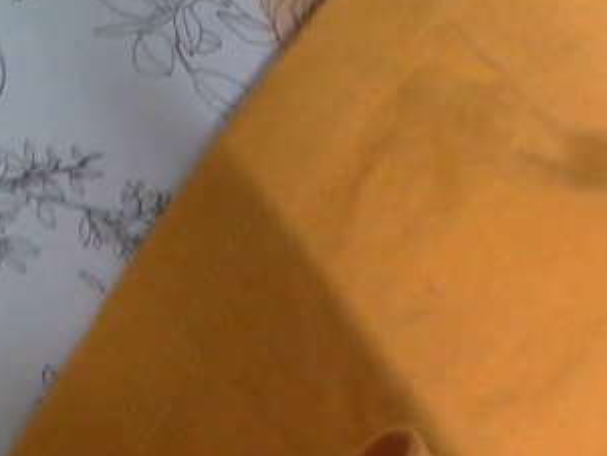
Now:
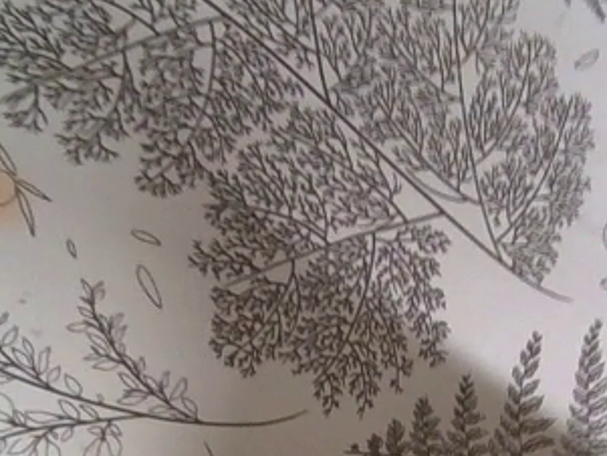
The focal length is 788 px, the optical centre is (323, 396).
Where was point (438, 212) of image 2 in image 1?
out of view
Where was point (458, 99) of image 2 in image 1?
out of view
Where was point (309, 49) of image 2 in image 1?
out of view
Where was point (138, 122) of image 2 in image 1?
out of view
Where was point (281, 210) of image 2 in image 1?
out of view
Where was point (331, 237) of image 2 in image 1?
out of view
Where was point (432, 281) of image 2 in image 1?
out of view
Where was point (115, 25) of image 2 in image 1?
out of view
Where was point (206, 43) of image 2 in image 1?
out of view
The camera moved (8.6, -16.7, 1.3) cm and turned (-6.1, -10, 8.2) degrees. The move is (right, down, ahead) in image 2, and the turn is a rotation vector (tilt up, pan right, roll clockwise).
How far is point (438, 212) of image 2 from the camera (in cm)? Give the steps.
In image 1: out of view, so can't triangulate
Depth by eye ≈ 17.7 cm
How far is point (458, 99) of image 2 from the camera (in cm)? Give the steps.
In image 1: out of view, so can't triangulate
Depth by eye ≈ 17.7 cm
